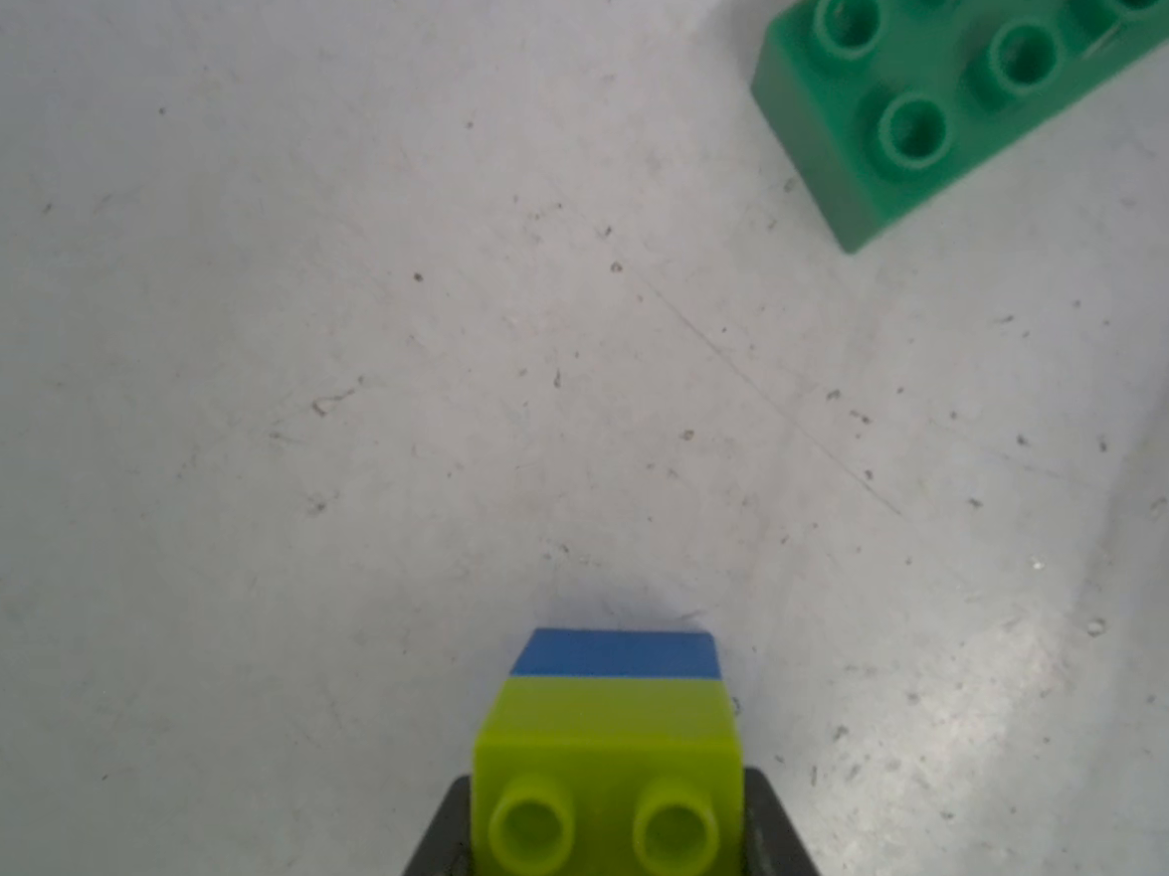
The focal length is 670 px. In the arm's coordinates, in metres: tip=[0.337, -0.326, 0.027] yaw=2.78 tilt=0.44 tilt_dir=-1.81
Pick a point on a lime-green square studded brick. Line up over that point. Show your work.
Lime-green square studded brick: at (606, 773)
Going straight down, the gripper lands at: (604, 800)
Gap right in the image ~ 0.002 m
Gap up in the image ~ 0.016 m
Image right, in the arm's axes = (cos(yaw), sin(yaw)) = (cos(2.78), sin(2.78)) = (-0.935, 0.354)
Image up, in the arm's axes = (-sin(yaw), cos(yaw)) = (-0.354, -0.935)
Move = gap right * image right + gap up * image up = 0.002 * (-0.935, 0.354) + 0.016 * (-0.354, -0.935) = (-0.008, -0.014) m
Target = tip + move = (0.337, -0.326) + (-0.008, -0.014) = (0.329, -0.340) m
Distance to move = sqrt((-0.008)**2 + (-0.014)**2) = 0.016 m
Lined up already (within 0.02 m)? 0.016 < 0.02, so yes
